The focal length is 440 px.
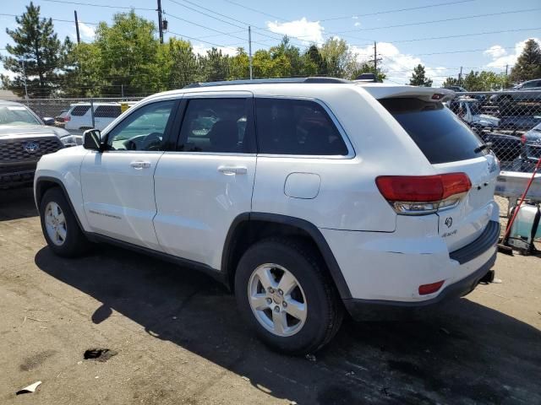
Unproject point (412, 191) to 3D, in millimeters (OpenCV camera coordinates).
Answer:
(796, -59, 2465)

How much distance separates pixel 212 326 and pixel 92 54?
150 ft

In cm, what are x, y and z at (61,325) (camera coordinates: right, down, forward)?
(-171, 100, 358)

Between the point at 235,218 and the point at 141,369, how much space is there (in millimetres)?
1210

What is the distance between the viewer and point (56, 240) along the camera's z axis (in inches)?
198

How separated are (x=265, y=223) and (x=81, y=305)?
2.02m

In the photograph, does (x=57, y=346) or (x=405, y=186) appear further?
(x=57, y=346)

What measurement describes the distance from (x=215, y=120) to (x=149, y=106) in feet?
2.89

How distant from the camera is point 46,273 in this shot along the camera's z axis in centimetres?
462

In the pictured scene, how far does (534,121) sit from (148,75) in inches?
1559

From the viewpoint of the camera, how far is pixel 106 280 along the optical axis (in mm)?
4457

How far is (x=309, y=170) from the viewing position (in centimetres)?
276

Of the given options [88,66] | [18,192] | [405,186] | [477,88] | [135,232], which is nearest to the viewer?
[405,186]

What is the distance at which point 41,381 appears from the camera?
2867 millimetres

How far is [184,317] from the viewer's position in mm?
3695

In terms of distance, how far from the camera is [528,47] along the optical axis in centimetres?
7456

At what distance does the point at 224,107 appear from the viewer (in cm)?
347

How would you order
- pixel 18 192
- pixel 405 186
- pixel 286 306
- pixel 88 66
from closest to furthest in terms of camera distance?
pixel 405 186 < pixel 286 306 < pixel 18 192 < pixel 88 66

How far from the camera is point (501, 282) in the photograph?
4418 mm

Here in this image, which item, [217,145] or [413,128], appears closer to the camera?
[413,128]

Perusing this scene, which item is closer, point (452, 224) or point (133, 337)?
point (452, 224)

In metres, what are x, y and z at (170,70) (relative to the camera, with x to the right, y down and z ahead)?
(-10.67, -14.09, 46.69)

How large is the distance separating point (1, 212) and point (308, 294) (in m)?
6.51
